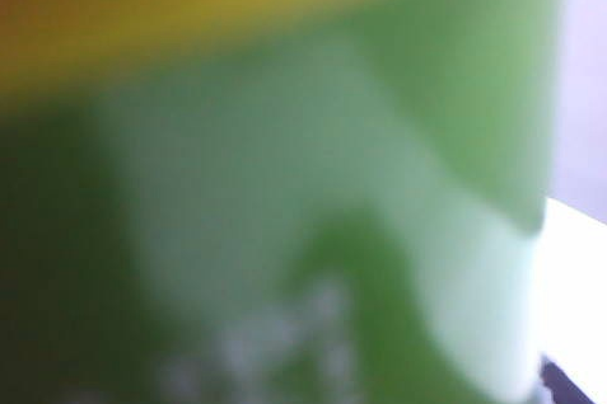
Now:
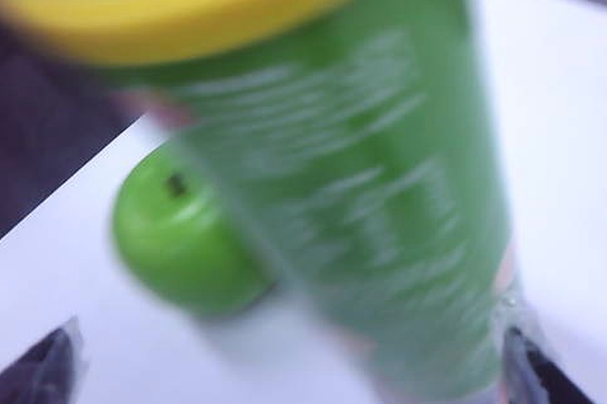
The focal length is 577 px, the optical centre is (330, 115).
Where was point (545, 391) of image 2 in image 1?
on the gripper
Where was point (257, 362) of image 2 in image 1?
out of view
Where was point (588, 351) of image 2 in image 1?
out of view
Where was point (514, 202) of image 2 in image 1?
out of view
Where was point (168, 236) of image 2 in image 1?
out of view
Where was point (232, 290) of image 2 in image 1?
out of view
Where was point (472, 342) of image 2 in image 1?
out of view
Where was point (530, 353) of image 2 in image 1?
on the gripper
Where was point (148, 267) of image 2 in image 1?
out of view
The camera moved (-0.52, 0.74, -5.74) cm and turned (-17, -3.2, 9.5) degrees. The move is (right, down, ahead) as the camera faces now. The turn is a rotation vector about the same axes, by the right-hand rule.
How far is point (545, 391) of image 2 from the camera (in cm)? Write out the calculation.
Same point in image 1: it moves with the camera, so can't triangulate
Depth by eye ≈ 8.1 cm
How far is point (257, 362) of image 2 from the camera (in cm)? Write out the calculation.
Same point in image 1: out of view, so can't triangulate
Depth by eye ≈ 25.5 cm
